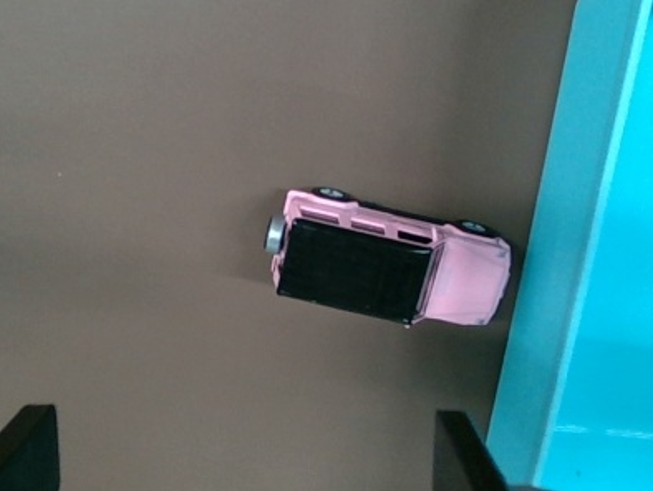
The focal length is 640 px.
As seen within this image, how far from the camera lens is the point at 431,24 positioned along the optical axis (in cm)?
32.2

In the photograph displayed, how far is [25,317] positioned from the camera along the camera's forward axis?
38.2cm

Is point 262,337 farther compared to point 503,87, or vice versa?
point 262,337

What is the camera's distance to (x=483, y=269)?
1.092ft

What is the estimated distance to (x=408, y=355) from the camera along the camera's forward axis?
0.384 meters

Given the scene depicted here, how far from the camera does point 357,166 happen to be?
0.348 m

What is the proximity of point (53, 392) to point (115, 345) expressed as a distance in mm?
54

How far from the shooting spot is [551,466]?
403mm

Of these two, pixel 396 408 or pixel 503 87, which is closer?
pixel 503 87

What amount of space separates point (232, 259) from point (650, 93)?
0.239 m

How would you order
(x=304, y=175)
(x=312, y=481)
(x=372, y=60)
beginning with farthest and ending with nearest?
(x=312, y=481) → (x=304, y=175) → (x=372, y=60)

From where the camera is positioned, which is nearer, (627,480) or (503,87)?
(503,87)

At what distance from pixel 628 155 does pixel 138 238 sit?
271 millimetres

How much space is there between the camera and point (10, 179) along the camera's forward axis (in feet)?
1.160

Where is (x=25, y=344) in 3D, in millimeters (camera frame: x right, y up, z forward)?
(-184, -60, 388)

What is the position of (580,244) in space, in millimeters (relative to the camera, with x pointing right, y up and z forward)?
(105, 1, 270)

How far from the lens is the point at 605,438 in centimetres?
39.6

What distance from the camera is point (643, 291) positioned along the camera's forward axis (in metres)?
0.366

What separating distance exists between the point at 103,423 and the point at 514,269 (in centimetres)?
26.6

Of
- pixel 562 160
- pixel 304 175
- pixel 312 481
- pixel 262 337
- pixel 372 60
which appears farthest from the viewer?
pixel 312 481

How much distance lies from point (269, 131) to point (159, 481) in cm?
23.7

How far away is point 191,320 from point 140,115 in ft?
0.405

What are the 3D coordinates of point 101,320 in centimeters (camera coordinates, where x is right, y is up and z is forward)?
(-13.4, -4.5, 38.1)
